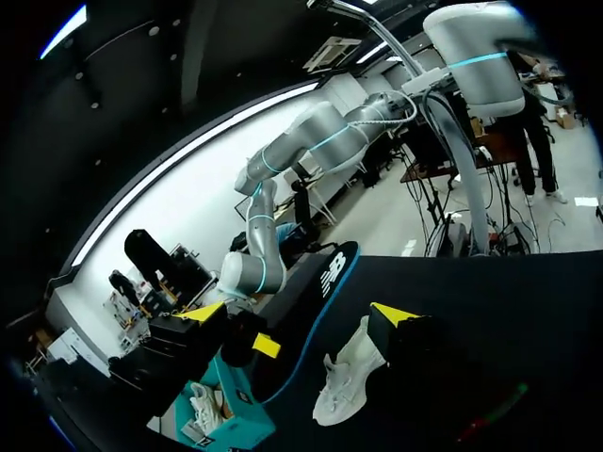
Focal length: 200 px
> Which is the more distant of the surface at column 357, row 309 and the surface at column 259, row 187?
(A) the surface at column 357, row 309 (B) the surface at column 259, row 187
(B) the surface at column 259, row 187
> Is it the surface at column 252, row 227 or the surface at column 275, row 309 that's farther from the camera?
(A) the surface at column 275, row 309 (B) the surface at column 252, row 227
(A) the surface at column 275, row 309
> Along the viewing direction, how far away is the surface at column 168, row 209?
(A) 492.7 cm (B) 1695.3 cm (C) 913.9 cm (D) 265.6 cm
(D) 265.6 cm
> At what distance from the camera does the surface at column 406, row 286 appear?
(A) 51.9 cm (B) 77.0 cm
(A) 51.9 cm
> If you measured straight from the surface at column 406, row 286 to the surface at column 357, row 309 with a ruler, what would you get?
(A) 78.4 cm (B) 36.7 cm (C) 17.2 cm
(C) 17.2 cm
> How far away from the viewer does the surface at column 334, row 162 sit?
(A) 44.5 cm (B) 21.0 cm (C) 94.4 cm
(A) 44.5 cm
